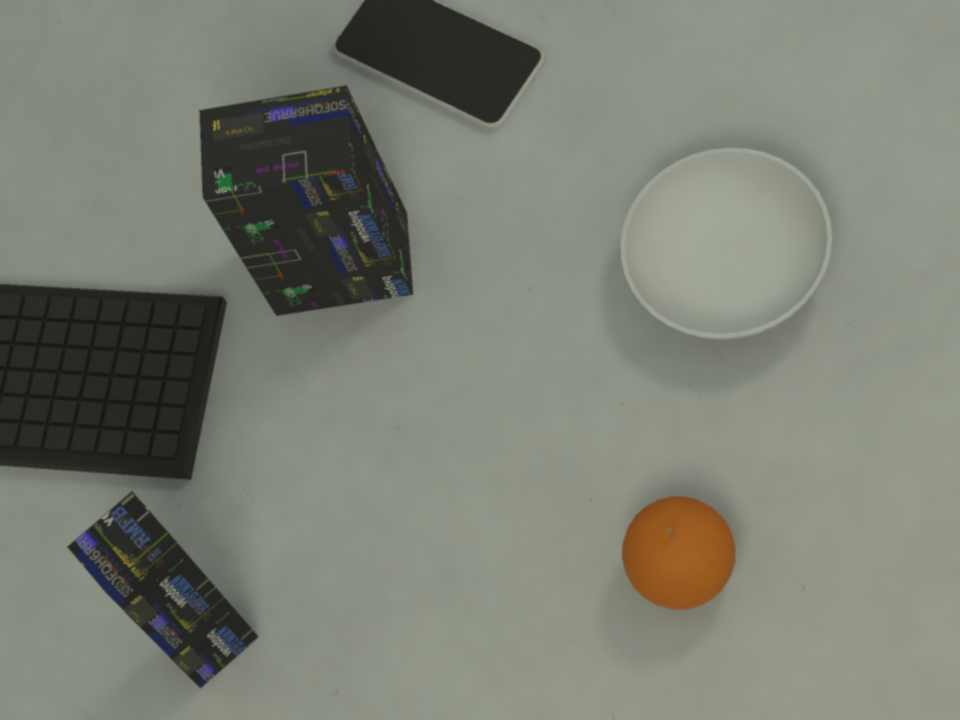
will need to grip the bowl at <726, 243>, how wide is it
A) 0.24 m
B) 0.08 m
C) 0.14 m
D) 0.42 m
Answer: C
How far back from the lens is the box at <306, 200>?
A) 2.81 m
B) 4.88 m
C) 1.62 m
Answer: C
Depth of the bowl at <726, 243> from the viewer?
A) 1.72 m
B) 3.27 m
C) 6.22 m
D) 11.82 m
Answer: A
